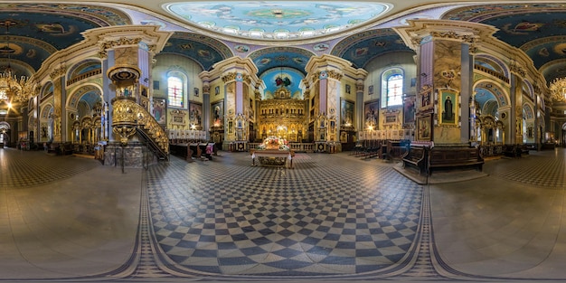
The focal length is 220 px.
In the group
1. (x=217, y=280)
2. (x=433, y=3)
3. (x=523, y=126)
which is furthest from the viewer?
(x=523, y=126)

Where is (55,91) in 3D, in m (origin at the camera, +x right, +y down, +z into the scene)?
(-6.21, -1.36, 5.92)

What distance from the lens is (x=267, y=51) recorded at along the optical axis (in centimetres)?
512

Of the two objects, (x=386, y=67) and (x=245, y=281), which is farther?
(x=386, y=67)

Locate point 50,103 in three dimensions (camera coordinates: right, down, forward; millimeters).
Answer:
(-7181, -1171, 6688)

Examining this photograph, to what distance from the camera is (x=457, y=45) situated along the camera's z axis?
6223mm

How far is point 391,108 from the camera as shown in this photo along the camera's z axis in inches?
575

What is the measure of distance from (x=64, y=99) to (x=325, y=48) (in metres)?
8.00

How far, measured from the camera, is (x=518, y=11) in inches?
118

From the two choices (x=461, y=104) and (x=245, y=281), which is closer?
(x=245, y=281)

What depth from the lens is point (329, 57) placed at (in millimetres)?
5980

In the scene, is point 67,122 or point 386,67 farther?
point 386,67

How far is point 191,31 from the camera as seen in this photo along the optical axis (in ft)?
13.3

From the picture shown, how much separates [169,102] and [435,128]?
48.9ft

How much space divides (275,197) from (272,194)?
15 centimetres

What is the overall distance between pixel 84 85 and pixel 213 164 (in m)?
4.18

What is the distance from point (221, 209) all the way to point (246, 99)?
7605 millimetres

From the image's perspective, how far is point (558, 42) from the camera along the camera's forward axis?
3.50 m

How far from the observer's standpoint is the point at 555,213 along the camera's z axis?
2.76m

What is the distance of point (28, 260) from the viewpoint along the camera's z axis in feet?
5.68

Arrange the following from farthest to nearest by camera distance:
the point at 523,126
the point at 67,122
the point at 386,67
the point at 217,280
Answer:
the point at 386,67
the point at 67,122
the point at 523,126
the point at 217,280

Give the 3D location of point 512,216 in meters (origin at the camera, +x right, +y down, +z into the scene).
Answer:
(2.82, 0.92, 2.66)

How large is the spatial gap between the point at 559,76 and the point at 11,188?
37.3 ft
